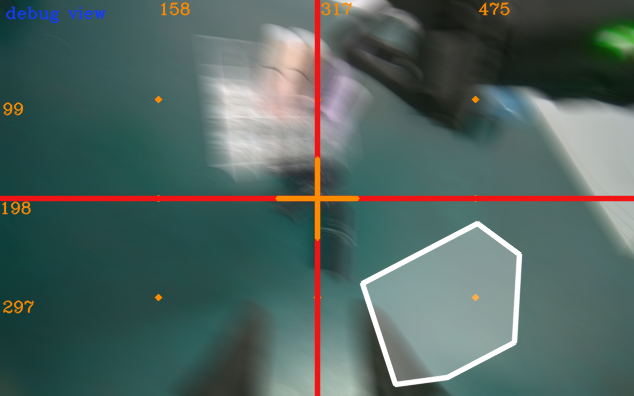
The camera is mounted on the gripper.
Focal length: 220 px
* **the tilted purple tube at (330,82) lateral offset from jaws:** 1.6 centimetres right
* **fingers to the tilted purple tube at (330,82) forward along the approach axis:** 15.3 centimetres
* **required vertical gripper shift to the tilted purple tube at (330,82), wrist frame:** 8.1 centimetres up
